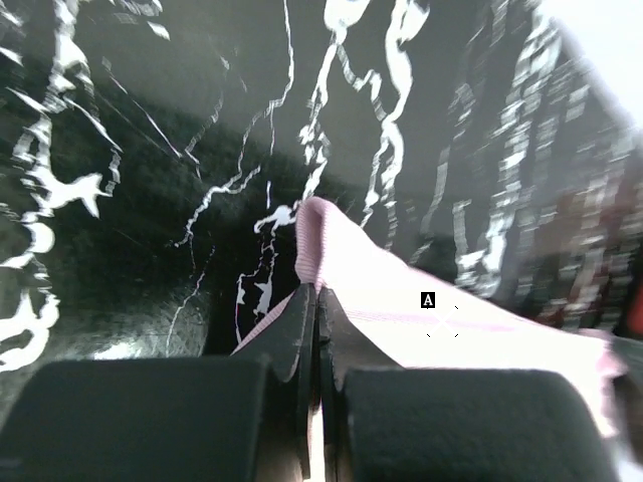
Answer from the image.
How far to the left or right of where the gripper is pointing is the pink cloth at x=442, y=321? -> 6.9 cm right
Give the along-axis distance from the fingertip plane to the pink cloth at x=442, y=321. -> roughly 2.7 cm
